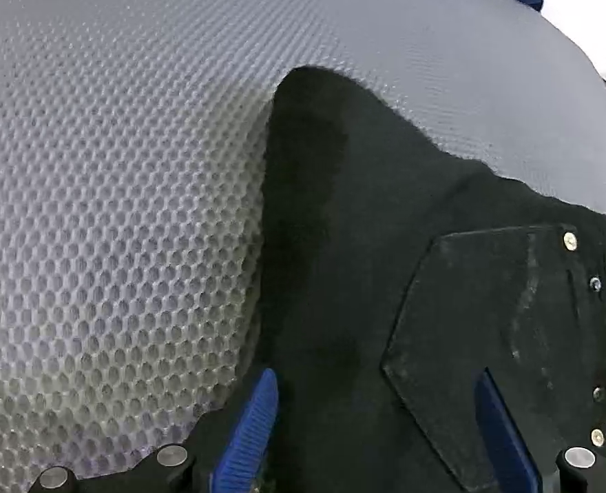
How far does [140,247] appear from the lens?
13.1cm

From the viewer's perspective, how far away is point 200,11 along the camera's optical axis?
187 millimetres

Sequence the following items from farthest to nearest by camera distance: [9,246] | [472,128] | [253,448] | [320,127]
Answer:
[472,128], [320,127], [9,246], [253,448]

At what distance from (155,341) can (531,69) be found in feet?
1.422

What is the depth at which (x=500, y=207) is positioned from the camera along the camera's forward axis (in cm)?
16.4

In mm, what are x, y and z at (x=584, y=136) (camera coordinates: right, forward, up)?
(299, 374, 124)

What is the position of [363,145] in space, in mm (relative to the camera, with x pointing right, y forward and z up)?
(21, 145, 36)

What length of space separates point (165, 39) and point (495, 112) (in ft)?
0.762

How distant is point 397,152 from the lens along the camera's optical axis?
15.1cm

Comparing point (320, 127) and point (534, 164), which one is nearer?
point (320, 127)

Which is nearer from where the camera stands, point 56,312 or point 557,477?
point 557,477

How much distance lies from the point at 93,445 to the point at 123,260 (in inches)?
2.23

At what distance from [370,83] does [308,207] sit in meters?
0.120

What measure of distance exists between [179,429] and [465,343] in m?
0.099

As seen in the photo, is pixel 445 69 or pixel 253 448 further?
pixel 445 69

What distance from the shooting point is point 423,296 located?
13.8cm

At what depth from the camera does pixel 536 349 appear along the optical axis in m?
0.153

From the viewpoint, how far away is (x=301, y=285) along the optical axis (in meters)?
0.127

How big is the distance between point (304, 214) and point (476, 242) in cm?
7.0

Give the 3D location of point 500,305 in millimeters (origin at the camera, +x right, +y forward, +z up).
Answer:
(76, 150, -23)

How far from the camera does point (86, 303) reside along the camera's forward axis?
115 mm

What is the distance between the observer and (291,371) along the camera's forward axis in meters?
0.118

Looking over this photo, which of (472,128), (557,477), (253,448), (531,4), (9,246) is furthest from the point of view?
(531,4)
